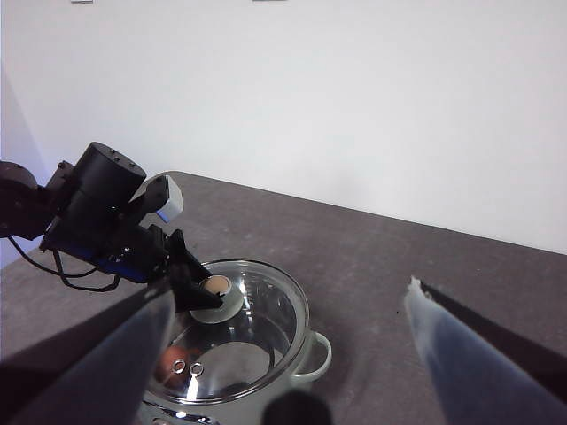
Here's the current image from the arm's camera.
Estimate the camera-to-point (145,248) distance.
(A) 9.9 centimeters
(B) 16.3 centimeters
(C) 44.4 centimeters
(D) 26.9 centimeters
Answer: (C) 44.4 centimeters
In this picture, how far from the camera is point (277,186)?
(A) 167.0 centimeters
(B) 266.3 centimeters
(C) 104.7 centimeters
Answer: (C) 104.7 centimeters
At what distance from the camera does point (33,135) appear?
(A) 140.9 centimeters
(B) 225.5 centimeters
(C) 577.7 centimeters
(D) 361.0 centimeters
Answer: (A) 140.9 centimeters
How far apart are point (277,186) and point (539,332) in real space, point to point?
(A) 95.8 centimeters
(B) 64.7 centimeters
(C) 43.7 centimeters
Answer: (B) 64.7 centimeters
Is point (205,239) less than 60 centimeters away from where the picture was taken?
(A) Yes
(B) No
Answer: (B) No
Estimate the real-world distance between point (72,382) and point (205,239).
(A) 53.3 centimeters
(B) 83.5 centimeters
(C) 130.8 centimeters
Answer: (B) 83.5 centimeters
